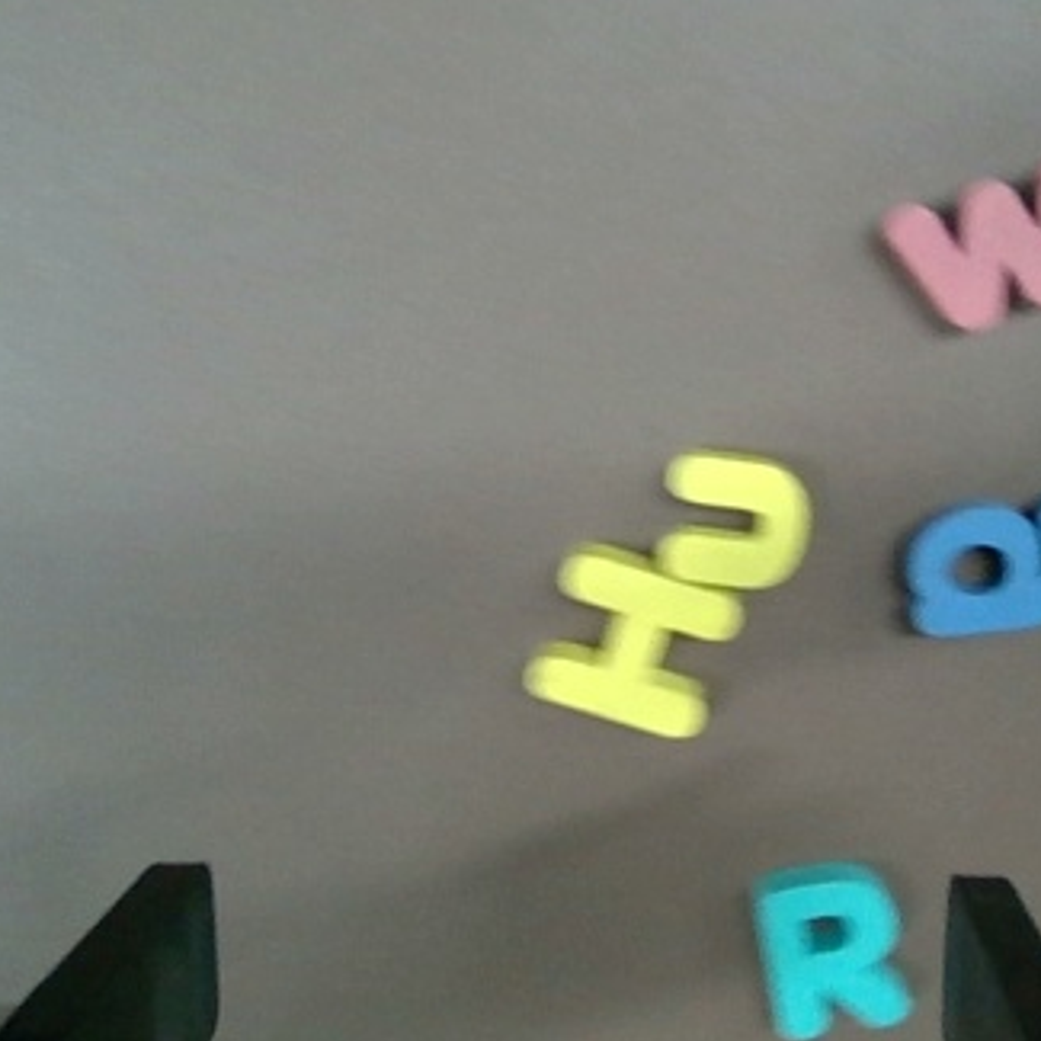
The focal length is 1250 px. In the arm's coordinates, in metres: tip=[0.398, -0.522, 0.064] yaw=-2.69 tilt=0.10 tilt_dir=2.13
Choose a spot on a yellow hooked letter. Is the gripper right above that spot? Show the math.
Yellow hooked letter: pixel (773, 520)
Going straight down, the gripper lands at: (602, 717)
Error right in the picture ≈ 0.033 m
Error up in the picture ≈ 0.040 m
Picture right, in the arm's axes = (cos(yaw), sin(yaw)) = (cos(-2.69), sin(-2.69)) = (-0.900, -0.436)
Picture up, in the arm's axes = (-sin(yaw), cos(yaw)) = (0.436, -0.900)
Move = error right × picture right + error up × picture up = 0.033 × (-0.900, -0.436) + 0.040 × (0.436, -0.900) = (-0.012, -0.050) m
Goal = tip + move = (0.398, -0.522) + (-0.012, -0.050) = (0.386, -0.572) m
Length of the move = √((-0.012)² + (-0.050)²) = 0.051 m
Lined up (within 0.02 m)? 0.051 ≥ 0.02, so no
